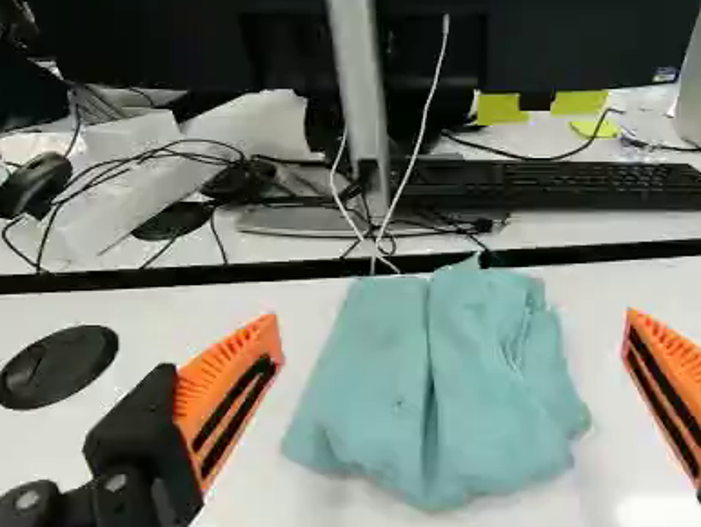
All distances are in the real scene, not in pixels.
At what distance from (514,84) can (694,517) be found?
0.450m

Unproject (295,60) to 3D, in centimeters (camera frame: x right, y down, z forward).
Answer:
(-6.2, -23.5, 51.2)

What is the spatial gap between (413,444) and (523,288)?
172mm

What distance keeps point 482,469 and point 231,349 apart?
190 mm

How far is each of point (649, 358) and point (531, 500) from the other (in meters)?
0.176

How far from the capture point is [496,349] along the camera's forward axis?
32.8cm

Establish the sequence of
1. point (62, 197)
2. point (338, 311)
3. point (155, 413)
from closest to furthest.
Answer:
point (155, 413), point (338, 311), point (62, 197)

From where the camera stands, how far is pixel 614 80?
0.471 meters

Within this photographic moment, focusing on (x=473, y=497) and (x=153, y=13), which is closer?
(x=473, y=497)

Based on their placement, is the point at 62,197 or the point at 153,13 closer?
the point at 153,13

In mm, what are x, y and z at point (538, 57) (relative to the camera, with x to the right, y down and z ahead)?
(217, -243, 460)

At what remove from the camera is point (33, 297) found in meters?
0.514

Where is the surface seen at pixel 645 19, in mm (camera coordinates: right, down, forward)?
(336, -283, 420)

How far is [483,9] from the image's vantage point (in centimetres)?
43.2

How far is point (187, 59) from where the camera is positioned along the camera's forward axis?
533 millimetres

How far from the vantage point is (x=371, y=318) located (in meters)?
0.388

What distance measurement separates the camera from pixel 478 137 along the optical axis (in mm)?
719

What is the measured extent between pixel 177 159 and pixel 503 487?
0.550 metres

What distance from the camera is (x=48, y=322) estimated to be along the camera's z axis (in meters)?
0.480

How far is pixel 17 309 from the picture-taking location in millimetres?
501

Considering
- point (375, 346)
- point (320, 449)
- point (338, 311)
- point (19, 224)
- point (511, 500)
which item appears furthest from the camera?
point (19, 224)

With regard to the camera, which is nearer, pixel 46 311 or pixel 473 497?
pixel 473 497

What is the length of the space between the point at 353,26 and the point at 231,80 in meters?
0.211
